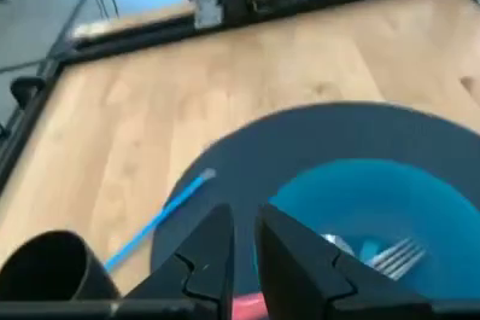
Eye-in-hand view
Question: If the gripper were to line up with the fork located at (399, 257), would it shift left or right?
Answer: right

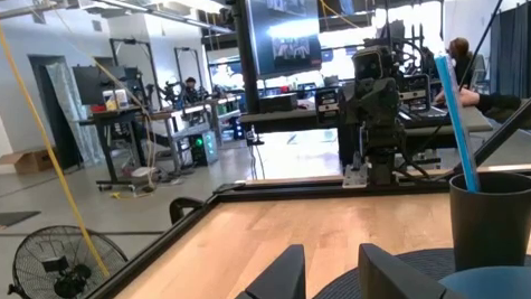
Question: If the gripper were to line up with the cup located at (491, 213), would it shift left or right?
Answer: right

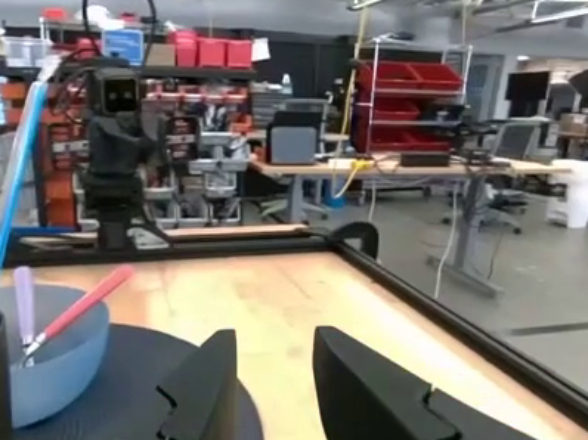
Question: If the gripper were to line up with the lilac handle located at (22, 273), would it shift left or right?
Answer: left

